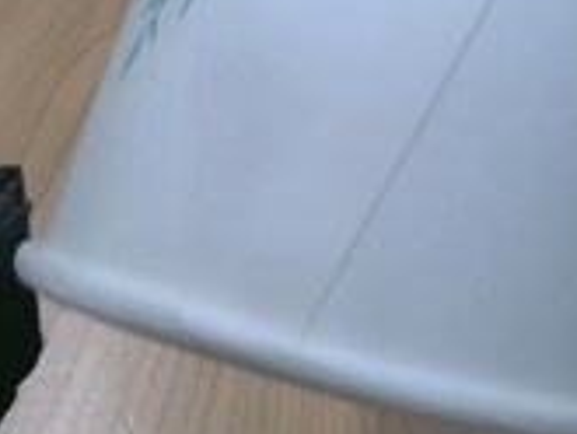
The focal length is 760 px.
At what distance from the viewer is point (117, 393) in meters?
0.189

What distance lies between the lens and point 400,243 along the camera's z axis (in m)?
0.053

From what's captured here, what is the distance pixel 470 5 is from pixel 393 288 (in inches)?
0.83

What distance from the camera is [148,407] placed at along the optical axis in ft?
0.612

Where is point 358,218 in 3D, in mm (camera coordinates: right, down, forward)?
(5, 0, 53)

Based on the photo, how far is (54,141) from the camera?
9.83 inches

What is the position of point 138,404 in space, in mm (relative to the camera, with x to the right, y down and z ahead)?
(-37, 46, 187)

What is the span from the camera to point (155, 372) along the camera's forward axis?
0.194 meters

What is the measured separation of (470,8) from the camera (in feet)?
0.178

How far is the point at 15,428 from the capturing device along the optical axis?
17.9 cm

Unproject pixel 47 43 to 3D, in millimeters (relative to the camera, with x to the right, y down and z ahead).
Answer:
(-91, -65, 287)

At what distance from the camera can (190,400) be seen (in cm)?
18.9

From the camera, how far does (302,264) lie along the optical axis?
0.053m
